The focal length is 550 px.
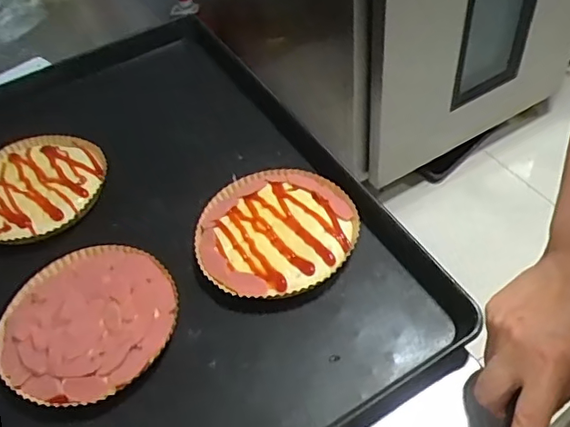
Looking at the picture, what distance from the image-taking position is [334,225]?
518mm

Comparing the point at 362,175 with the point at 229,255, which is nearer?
the point at 229,255

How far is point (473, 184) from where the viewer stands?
1.74 m

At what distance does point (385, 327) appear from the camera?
0.46 m

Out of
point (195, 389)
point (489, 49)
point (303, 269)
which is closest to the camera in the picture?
point (195, 389)

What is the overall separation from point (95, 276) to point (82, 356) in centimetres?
7.8

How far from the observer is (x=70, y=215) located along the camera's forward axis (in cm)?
56.1

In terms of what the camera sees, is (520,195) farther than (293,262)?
Yes

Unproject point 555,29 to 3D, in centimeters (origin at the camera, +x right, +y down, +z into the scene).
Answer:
(74.6, -50.9, 149.1)

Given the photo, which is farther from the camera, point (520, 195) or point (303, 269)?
point (520, 195)

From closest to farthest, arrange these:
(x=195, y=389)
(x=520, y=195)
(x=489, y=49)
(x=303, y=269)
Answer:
(x=195, y=389), (x=303, y=269), (x=489, y=49), (x=520, y=195)

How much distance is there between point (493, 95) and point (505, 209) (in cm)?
38.5

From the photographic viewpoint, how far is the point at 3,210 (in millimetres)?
573

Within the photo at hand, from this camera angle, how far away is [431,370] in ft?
1.42

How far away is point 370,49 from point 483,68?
440 mm

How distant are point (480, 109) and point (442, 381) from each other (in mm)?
1398

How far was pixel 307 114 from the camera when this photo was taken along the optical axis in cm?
142.7

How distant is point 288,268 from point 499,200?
4.761 feet

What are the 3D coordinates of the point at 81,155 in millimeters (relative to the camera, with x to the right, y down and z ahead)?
(-222, -63, 612)

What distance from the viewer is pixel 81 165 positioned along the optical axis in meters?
0.60

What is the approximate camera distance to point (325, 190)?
0.55 metres

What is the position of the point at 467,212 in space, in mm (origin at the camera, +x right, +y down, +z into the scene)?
(586, -4, 1742)

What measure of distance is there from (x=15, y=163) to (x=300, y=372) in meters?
0.39
